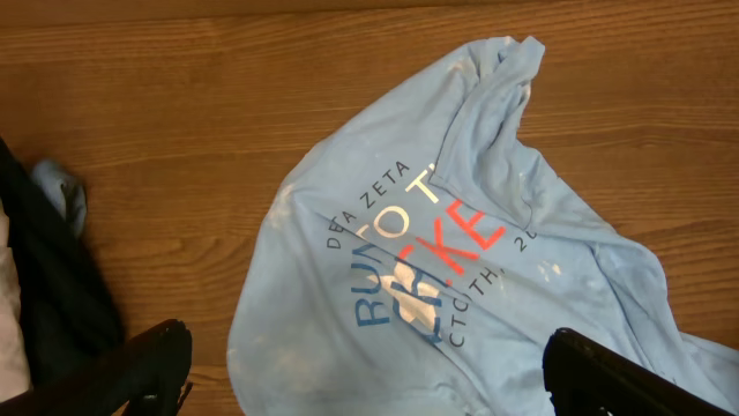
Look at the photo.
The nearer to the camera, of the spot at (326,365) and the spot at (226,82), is the spot at (326,365).
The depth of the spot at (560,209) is 37.7 cm.
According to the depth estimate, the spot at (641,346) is 35.1 cm from the camera.
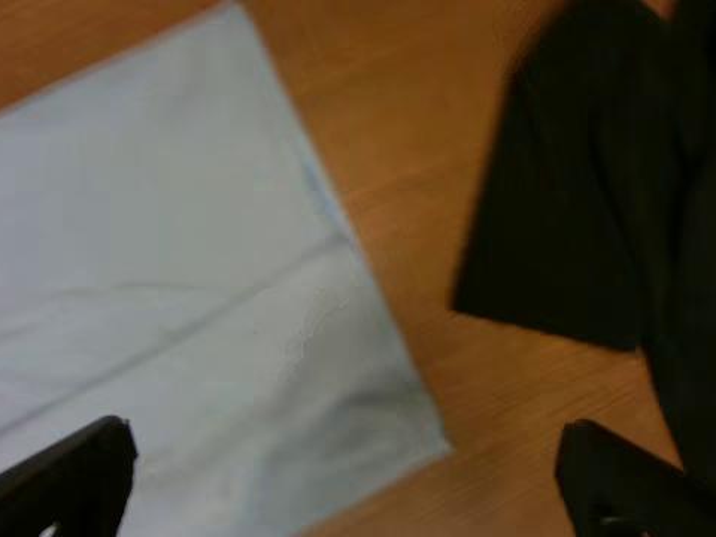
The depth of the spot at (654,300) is 33.9 cm.
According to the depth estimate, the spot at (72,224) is 32.5 cm from the camera.
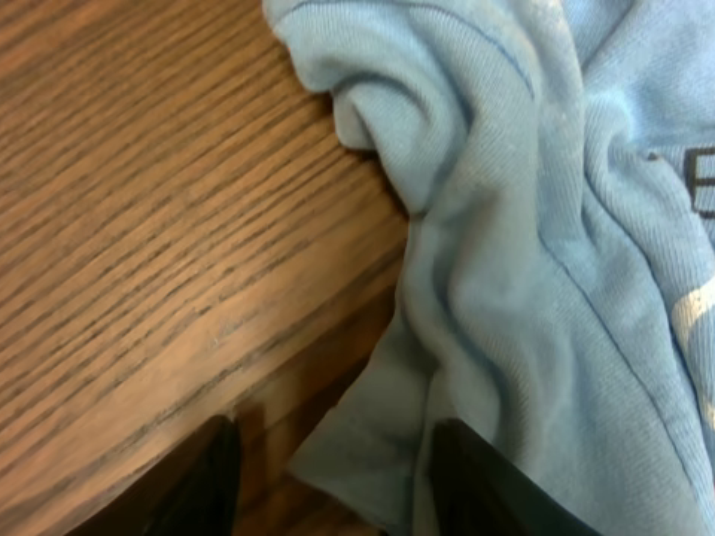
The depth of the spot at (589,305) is 10.4 cm.
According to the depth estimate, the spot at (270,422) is 11.0 cm from the camera.
